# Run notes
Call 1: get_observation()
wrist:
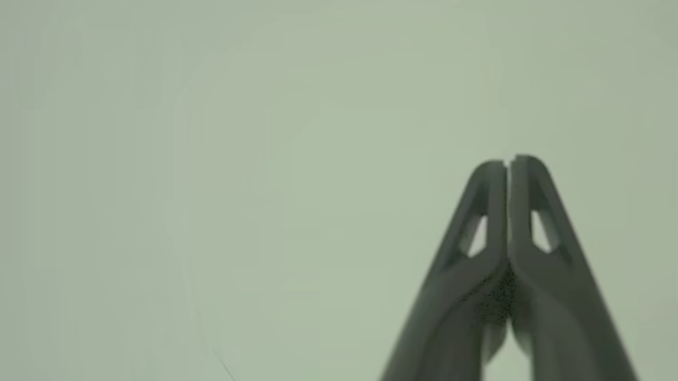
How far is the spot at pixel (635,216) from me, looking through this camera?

0.635 metres

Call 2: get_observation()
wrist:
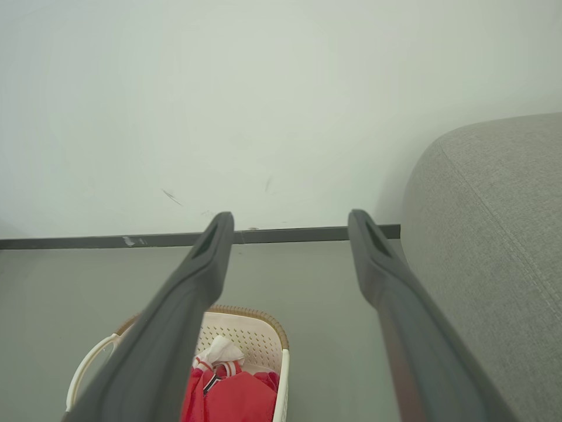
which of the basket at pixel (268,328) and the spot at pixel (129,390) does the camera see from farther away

The basket at pixel (268,328)

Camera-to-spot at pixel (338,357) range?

0.506 metres

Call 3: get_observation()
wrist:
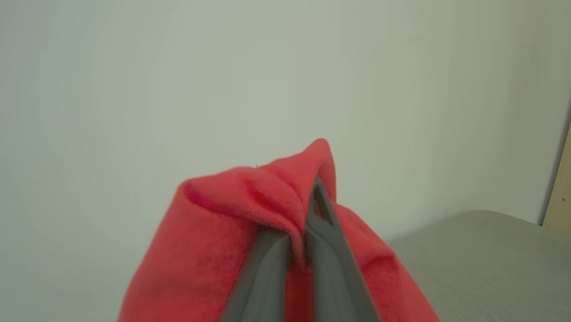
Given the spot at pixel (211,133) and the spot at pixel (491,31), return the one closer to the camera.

The spot at pixel (211,133)

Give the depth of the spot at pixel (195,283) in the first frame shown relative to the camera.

0.716 metres

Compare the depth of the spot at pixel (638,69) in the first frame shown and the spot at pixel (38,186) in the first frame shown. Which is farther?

The spot at pixel (38,186) in the first frame shown

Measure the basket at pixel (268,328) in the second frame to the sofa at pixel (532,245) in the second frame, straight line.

0.328 metres

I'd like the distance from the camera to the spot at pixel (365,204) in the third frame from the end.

0.646 metres

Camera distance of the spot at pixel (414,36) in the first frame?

0.530 metres

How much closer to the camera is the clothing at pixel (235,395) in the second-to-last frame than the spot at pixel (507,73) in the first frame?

0.157 metres

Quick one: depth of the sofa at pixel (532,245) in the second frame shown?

0.239 metres

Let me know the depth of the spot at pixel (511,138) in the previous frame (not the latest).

0.343 metres

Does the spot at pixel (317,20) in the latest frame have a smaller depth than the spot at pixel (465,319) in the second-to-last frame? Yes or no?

No

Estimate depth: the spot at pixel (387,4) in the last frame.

0.475 metres

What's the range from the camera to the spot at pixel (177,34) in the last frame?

0.384 metres

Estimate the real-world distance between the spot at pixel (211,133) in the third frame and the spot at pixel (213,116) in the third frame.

0.026 metres

